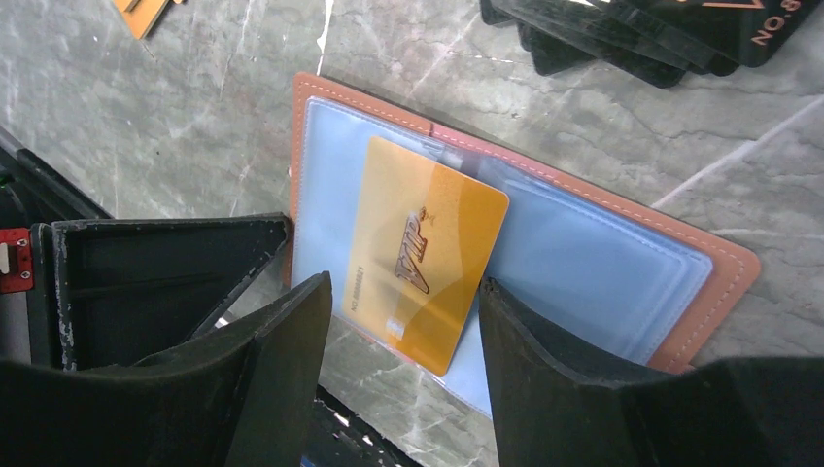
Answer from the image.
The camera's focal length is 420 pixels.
If this image were displayed mirrored, would the part of the open pink card holder at (593, 263) show up on the right or left half?
a: right
b: left
b
Is there more horizontal room between the open pink card holder at (593, 263) and the right edge of the photo than between it and the left edge?
a: no
b: yes
a
